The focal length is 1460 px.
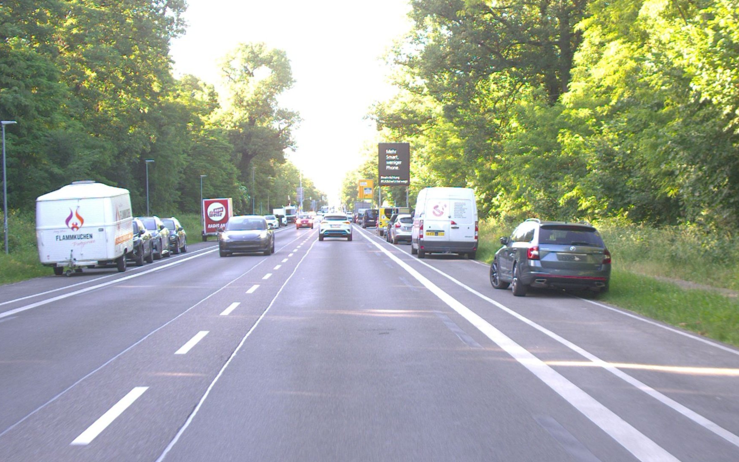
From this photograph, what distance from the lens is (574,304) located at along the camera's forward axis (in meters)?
24.7

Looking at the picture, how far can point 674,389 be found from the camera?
12755mm

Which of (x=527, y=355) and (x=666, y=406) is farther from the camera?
(x=527, y=355)

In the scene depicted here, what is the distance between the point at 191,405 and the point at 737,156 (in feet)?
80.8

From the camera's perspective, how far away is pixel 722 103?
34224 millimetres

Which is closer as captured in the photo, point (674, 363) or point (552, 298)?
point (674, 363)

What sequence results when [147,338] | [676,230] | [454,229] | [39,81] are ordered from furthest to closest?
[39,81] → [454,229] → [676,230] → [147,338]

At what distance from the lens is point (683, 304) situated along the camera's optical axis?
2366 cm

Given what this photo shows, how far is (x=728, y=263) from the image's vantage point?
34.2 metres

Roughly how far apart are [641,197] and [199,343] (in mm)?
34090

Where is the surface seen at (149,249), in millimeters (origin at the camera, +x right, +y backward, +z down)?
(-6801, -44952, 555)

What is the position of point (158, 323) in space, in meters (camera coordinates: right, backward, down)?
(-2.88, -19.89, 1.25)

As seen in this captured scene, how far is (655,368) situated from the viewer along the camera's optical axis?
14.5 m

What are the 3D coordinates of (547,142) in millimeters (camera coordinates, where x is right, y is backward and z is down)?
(7759, -63316, -3816)

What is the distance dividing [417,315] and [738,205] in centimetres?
1671

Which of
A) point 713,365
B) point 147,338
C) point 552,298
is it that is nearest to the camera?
point 713,365

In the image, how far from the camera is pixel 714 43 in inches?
1264

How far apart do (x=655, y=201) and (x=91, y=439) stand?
4072 centimetres

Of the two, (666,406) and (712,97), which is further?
(712,97)

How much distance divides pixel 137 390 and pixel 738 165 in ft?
81.8

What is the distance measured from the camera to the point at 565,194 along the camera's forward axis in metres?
68.7

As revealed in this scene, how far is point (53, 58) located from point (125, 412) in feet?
208

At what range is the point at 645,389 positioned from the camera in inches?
500
